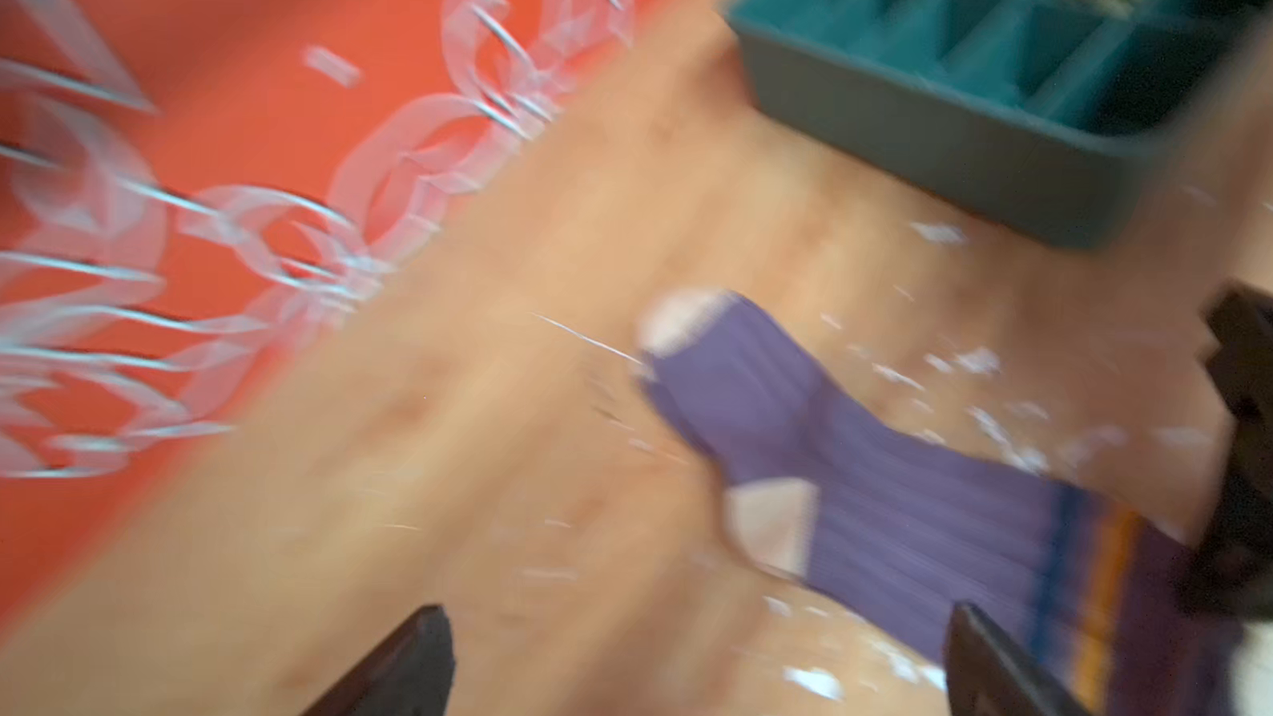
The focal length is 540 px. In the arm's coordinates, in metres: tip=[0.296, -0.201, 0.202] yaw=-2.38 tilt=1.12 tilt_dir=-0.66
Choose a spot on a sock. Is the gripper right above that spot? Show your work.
Sock: at (906, 527)
Spot straight below the gripper: (811, 703)
Error right in the image: about 0.056 m
Error up in the image: about 0.066 m
Image right, in the arm's axes = (cos(yaw), sin(yaw)) = (cos(-2.38), sin(-2.38)) = (-0.724, -0.690)
Image up, in the arm's axes = (-sin(yaw), cos(yaw)) = (0.690, -0.724)
Move = error right * image right + error up * image up = 0.056 * (-0.724, -0.690) + 0.066 * (0.690, -0.724) = (0.005, -0.086) m
Target = tip + move = (0.296, -0.201) + (0.005, -0.086) = (0.301, -0.287) m
Length of the move = sqrt(0.005^2 + (-0.086)^2) = 0.086 m
Lined up (within 0.02 m)? 0.086 >= 0.02, so no
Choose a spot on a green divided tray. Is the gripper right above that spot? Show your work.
Green divided tray: at (922, 49)
Spot straight below the gripper: (811, 703)
Error right in the image: about 0.139 m
Error up in the image: about 0.373 m
Image right, in the arm's axes = (cos(yaw), sin(yaw)) = (cos(-2.38), sin(-2.38)) = (-0.724, -0.690)
Image up, in the arm's axes = (-sin(yaw), cos(yaw)) = (0.690, -0.724)
Move = error right * image right + error up * image up = 0.139 * (-0.724, -0.690) + 0.373 * (0.690, -0.724) = (0.157, -0.366) m
Target = tip + move = (0.296, -0.201) + (0.157, -0.366) = (0.453, -0.567) m
Length of the move = sqrt(0.157^2 + (-0.366)^2) = 0.398 m
Lined up (within 0.02 m)? 0.398 >= 0.02, so no
